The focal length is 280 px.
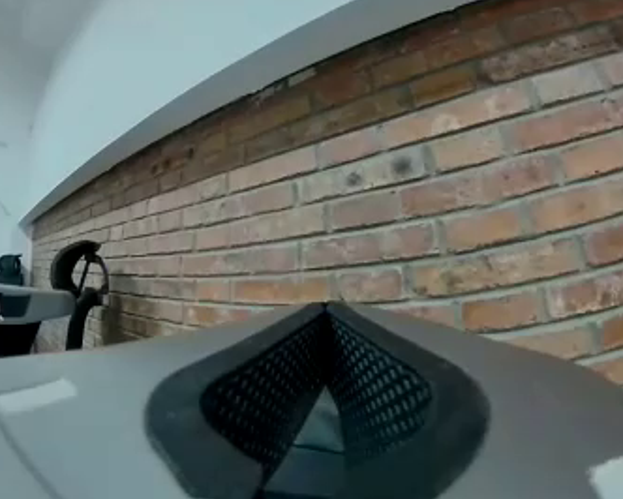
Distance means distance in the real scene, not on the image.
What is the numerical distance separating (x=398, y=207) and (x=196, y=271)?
1.608ft

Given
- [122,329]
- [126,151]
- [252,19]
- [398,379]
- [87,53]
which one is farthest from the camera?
[87,53]

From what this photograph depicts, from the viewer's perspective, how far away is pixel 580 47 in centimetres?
24.2

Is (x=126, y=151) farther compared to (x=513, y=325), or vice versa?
(x=126, y=151)

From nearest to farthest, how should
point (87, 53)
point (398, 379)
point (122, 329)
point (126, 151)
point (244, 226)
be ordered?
point (398, 379), point (244, 226), point (126, 151), point (122, 329), point (87, 53)

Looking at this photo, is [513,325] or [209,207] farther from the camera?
[209,207]

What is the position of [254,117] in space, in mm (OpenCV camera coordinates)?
(-131, -284, 569)

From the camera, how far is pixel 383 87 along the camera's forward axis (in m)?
0.42

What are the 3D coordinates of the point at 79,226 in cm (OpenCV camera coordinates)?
(-109.0, -4.5, 116.4)

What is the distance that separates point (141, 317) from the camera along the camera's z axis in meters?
0.81

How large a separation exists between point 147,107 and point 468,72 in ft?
2.27

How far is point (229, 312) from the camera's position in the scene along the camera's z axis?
610 millimetres

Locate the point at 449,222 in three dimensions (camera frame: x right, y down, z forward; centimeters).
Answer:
(19.7, -3.2, 38.0)

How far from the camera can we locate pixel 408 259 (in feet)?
1.37

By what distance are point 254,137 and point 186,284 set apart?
0.39m

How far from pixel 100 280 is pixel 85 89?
2.685 ft

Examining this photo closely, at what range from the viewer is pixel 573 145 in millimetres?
278

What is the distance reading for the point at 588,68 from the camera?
9.58 inches

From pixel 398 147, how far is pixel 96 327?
125.7cm

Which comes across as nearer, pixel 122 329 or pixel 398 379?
pixel 398 379

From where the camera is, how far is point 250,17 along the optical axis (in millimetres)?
394

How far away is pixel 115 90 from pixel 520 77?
1055mm

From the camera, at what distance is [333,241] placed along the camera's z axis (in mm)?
479
